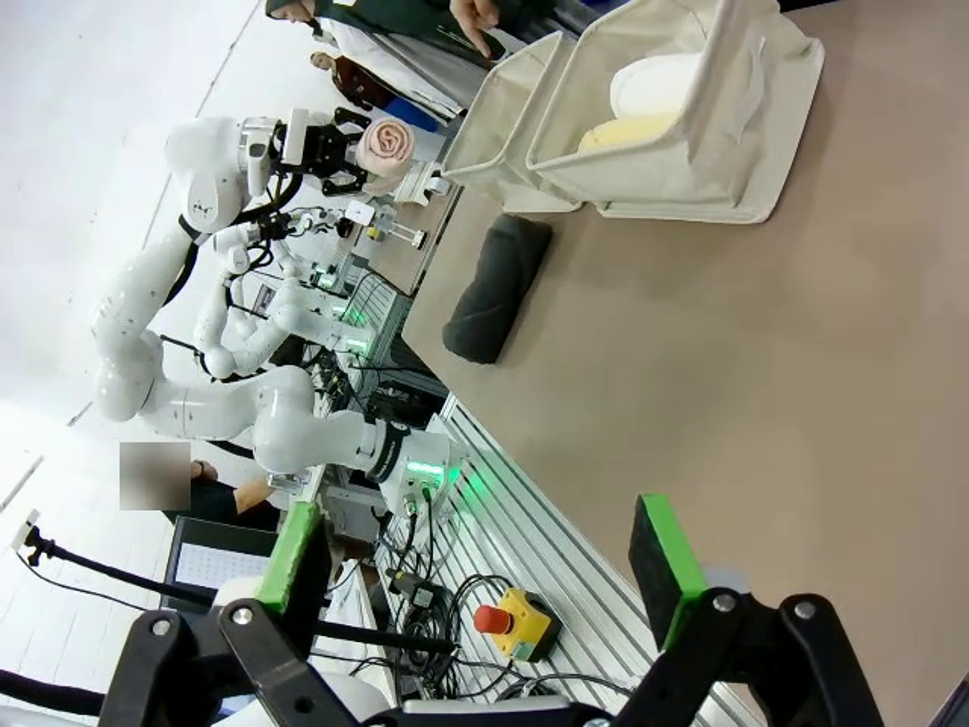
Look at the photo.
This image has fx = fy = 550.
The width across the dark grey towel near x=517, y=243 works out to 7cm.
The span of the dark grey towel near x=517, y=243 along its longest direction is 21cm.
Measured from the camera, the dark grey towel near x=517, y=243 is 72cm away.
